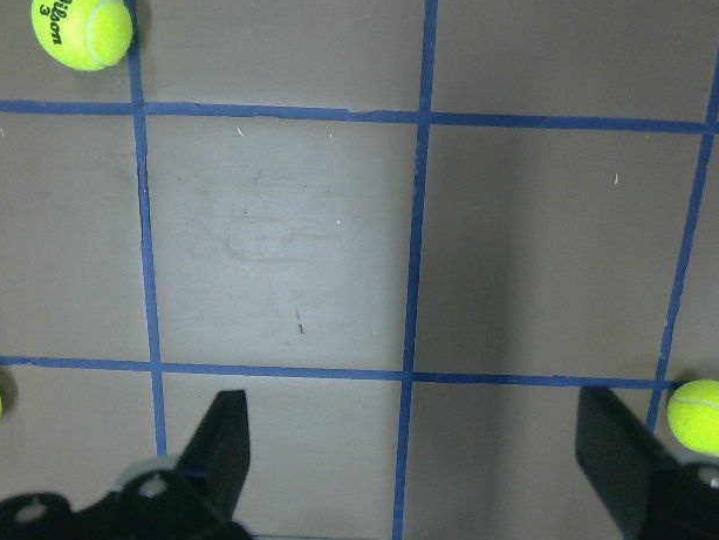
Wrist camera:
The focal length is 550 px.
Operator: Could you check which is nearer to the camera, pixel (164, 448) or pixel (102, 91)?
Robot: Checking pixel (164, 448) against pixel (102, 91), the one with less depth is pixel (102, 91).
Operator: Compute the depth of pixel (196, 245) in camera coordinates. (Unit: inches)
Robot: In camera coordinates, pixel (196, 245) has a depth of 19.3 inches.
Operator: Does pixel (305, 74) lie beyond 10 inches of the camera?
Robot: Yes
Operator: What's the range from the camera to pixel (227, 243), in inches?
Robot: Relative to the camera, pixel (227, 243) sits at a depth of 19.2 inches.
